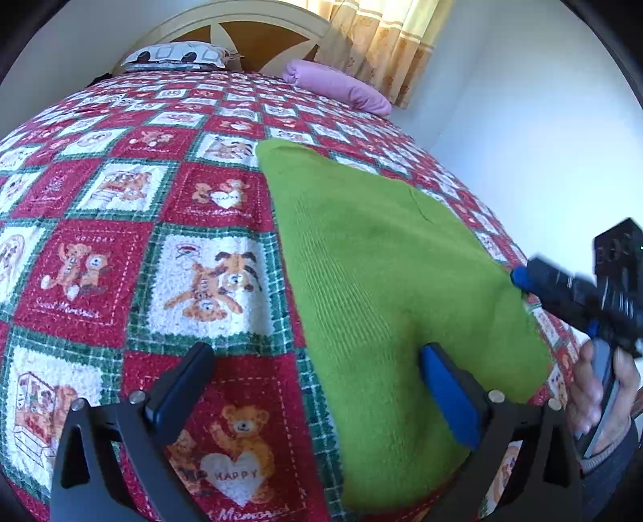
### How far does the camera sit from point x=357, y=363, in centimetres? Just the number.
9.7

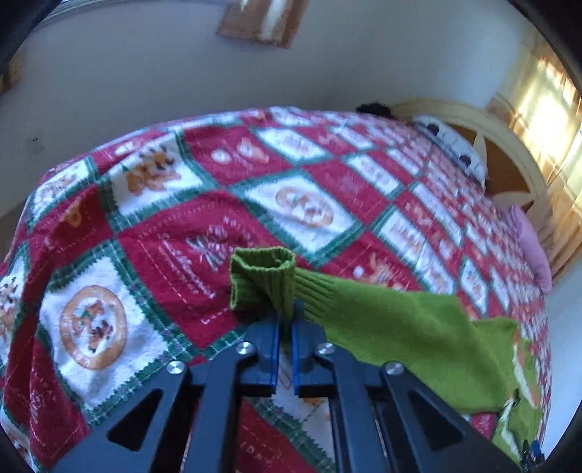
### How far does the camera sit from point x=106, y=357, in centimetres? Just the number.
8.1

